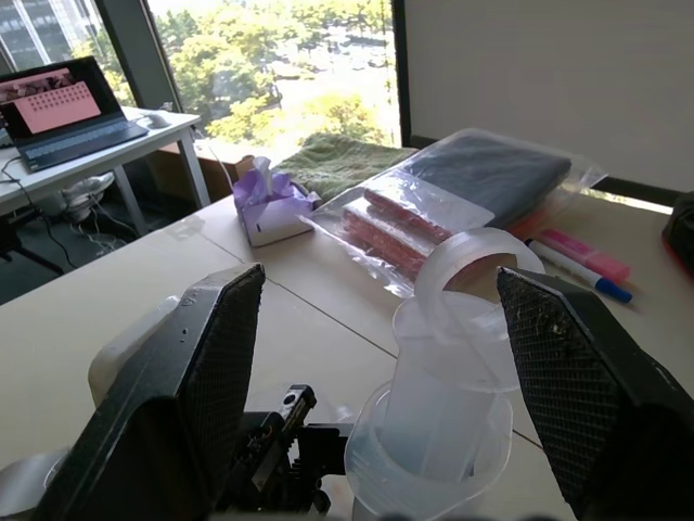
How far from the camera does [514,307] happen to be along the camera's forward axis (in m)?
0.094

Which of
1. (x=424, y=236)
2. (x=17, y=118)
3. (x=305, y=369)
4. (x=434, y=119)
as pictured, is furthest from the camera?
(x=17, y=118)

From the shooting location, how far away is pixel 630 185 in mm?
643

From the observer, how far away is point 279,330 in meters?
0.429

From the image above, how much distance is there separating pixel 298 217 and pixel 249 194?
0.091m

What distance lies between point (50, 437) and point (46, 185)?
923 mm

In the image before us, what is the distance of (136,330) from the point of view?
0.419 ft

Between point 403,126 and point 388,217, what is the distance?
1.882 feet

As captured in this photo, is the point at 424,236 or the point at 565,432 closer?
the point at 565,432

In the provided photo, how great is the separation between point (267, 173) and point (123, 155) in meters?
0.836

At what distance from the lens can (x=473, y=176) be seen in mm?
495

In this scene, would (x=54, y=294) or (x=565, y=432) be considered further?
(x=54, y=294)

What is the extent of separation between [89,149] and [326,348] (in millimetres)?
1116

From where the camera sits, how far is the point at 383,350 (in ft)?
1.278

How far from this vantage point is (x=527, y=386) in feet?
0.279

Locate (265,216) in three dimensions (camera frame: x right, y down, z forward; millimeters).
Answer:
(-90, -55, 539)

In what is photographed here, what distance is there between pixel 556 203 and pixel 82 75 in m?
1.390

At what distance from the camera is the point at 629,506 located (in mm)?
61

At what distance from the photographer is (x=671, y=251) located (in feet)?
1.350

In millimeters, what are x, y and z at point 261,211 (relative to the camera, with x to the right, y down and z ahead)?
(-94, -62, 537)

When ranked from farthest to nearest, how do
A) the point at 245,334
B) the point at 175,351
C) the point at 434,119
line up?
the point at 434,119 → the point at 245,334 → the point at 175,351

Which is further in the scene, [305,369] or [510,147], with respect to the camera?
[510,147]

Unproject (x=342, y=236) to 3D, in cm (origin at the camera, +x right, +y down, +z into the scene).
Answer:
(0.7, -3.0, 53.6)
